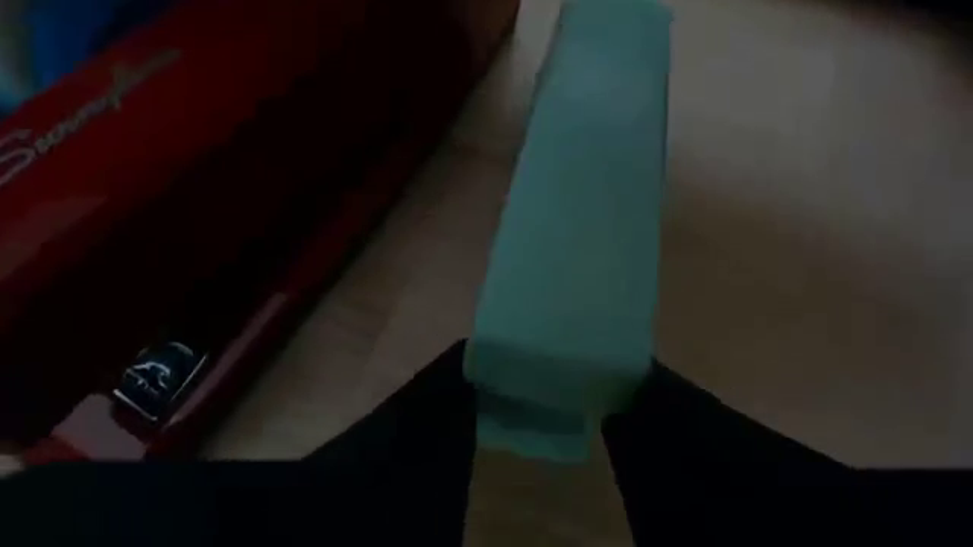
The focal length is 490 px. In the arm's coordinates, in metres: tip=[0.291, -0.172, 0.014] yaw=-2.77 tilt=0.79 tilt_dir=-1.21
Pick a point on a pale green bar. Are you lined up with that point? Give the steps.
Pale green bar: at (578, 260)
Spot straight below the gripper: (535, 360)
Gap right in the image ≈ 0.004 m
Gap up in the image ≈ 0.008 m
Image right, in the arm's axes = (cos(yaw), sin(yaw)) = (cos(-2.77), sin(-2.77)) = (-0.932, -0.363)
Image up, in the arm's axes = (-sin(yaw), cos(yaw)) = (0.363, -0.932)
Move = gap right × image right + gap up × image up = 0.004 × (-0.932, -0.363) + 0.008 × (0.363, -0.932) = (-0.001, -0.009) m
New position = tip + move = (0.291, -0.172) + (-0.001, -0.009) = (0.290, -0.181) m
Length of the move = √((-0.001)² + (-0.009)²) = 0.009 m
Lined up (within 0.02 m)? 0.009 < 0.02, so yes
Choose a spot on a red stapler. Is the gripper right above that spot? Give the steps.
Red stapler: at (167, 198)
Spot straight below the gripper: (535, 360)
Gap right in the image ≈ -0.069 m
Gap up in the image ≈ 0.021 m
Image right, in the arm's axes = (cos(yaw), sin(yaw)) = (cos(-2.77), sin(-2.77)) = (-0.932, -0.363)
Image up, in the arm's axes = (-sin(yaw), cos(yaw)) = (0.363, -0.932)
Move = gap right × image right + gap up × image up = -0.069 × (-0.932, -0.363) + 0.021 × (0.363, -0.932) = (0.072, 0.005) m
New position = tip + move = (0.291, -0.172) + (0.072, 0.005) = (0.363, -0.167) m
Length of the move = √(0.072² + 0.005²) = 0.072 m
Lined up (within 0.02 m)? 0.072 ≥ 0.02, so no
